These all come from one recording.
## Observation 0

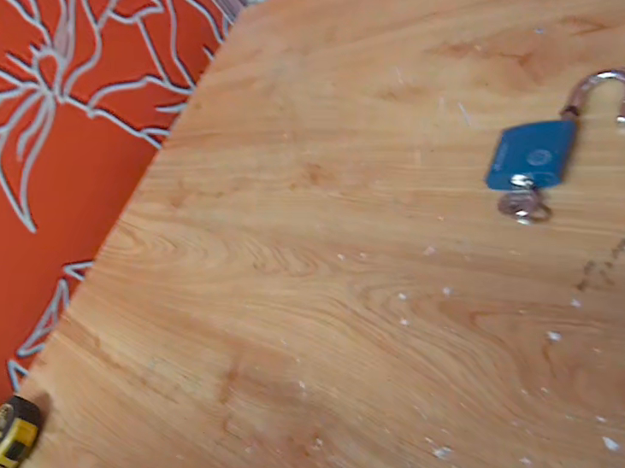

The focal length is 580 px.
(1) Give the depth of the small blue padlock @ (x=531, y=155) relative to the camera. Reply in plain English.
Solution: The z-distance from the camera to the small blue padlock @ (x=531, y=155) is 376 mm.
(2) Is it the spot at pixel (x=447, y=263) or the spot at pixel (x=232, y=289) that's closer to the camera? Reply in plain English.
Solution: When the spot at pixel (x=447, y=263) and the spot at pixel (x=232, y=289) are compared by distance to the camera, the closer is the spot at pixel (x=447, y=263).
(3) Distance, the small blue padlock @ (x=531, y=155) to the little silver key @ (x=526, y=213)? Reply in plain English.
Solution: The estimated distance from the little silver key @ (x=526, y=213) to the small blue padlock @ (x=531, y=155) is 32 mm.
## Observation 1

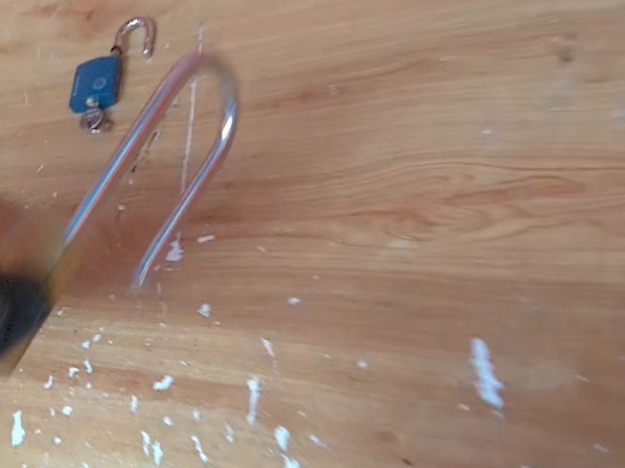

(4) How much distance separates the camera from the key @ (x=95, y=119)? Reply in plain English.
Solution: From the viewpoint of this photo, the key @ (x=95, y=119) is 404 mm away.
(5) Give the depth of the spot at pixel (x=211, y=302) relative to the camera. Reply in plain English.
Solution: Relative to the camera, the spot at pixel (x=211, y=302) sits at a depth of 316 mm.
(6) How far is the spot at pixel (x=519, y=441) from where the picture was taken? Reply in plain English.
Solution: The depth at the spot at pixel (x=519, y=441) is 253 mm.
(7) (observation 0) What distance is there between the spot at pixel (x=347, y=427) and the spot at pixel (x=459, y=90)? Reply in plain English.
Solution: Measured point to point, the spot at pixel (x=347, y=427) and the spot at pixel (x=459, y=90) are 244 mm apart.
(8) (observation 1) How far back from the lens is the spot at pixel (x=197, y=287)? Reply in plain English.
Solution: From where the picture was taken, the spot at pixel (x=197, y=287) is about 323 mm away.
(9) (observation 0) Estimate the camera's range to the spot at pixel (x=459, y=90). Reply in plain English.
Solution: The spot at pixel (x=459, y=90) appears at a camera distance of 464 mm.
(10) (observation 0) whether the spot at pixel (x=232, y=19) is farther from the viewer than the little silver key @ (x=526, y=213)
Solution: Yes.
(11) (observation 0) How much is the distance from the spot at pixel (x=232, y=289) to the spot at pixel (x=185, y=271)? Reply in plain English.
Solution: The segment joining the spot at pixel (x=232, y=289) and the spot at pixel (x=185, y=271) has a length of 78 mm.
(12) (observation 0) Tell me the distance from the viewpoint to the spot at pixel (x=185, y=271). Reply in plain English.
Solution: The picture puts the spot at pixel (x=185, y=271) at a depth of 538 mm.
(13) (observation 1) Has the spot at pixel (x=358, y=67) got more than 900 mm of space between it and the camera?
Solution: No.
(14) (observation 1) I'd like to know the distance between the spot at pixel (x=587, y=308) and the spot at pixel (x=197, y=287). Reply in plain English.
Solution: The estimated distance from the spot at pixel (x=197, y=287) to the spot at pixel (x=587, y=308) is 180 mm.
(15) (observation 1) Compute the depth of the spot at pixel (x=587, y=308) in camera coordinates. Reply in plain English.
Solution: The camera's distance to the spot at pixel (x=587, y=308) comes out to 272 mm.
